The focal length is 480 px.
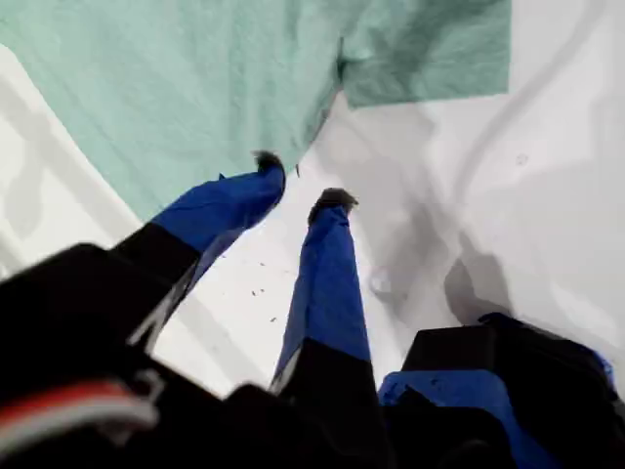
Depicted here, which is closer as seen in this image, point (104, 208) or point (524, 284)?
point (524, 284)

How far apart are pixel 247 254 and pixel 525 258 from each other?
18.7 cm

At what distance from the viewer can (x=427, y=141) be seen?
0.837 feet

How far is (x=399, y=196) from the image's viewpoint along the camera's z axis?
0.275 meters

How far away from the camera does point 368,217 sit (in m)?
0.292

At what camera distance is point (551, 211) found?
0.227 meters

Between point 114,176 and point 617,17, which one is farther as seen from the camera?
point 114,176

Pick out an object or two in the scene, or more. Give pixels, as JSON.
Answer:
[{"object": "tshirt", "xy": [195, 88]}]

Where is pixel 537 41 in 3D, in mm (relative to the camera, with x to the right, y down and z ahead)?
(100, -85, 212)

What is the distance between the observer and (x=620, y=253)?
0.709ft

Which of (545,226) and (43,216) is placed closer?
(545,226)

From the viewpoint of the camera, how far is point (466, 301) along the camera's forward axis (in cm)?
26.5

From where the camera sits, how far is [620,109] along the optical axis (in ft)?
0.665

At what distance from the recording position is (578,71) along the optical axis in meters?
0.208

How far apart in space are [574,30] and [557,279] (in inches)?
4.41

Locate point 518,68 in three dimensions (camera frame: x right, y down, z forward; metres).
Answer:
(0.094, -0.075, 0.219)

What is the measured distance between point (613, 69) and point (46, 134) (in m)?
0.396

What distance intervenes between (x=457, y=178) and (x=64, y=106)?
0.296 meters
